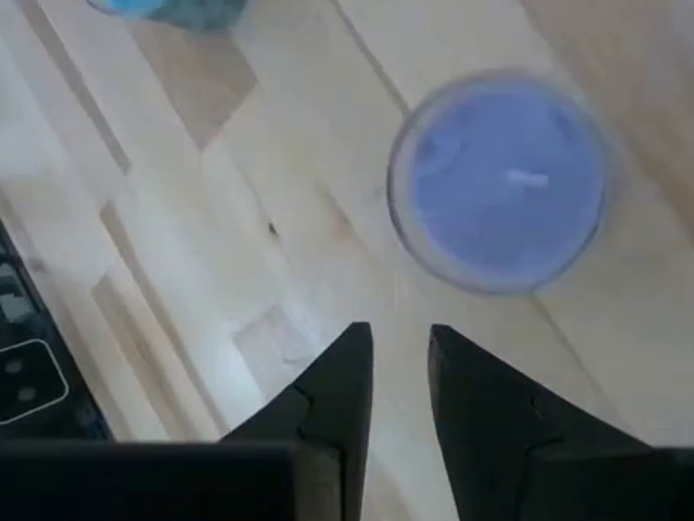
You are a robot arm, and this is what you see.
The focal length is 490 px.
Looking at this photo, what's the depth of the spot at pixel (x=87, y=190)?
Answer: 27.0 cm
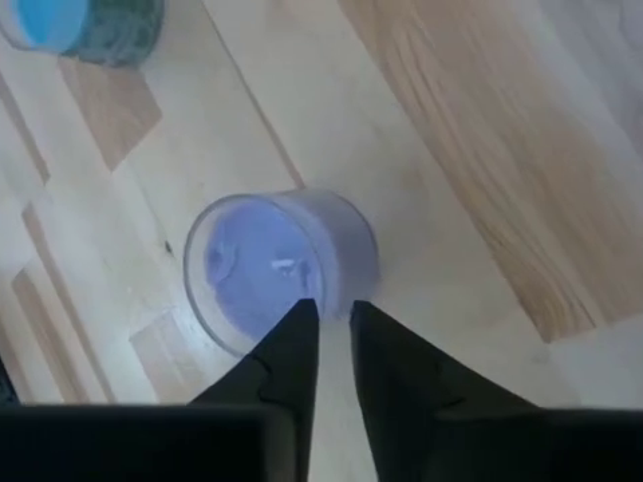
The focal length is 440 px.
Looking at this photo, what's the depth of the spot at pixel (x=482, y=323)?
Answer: 13.7 cm
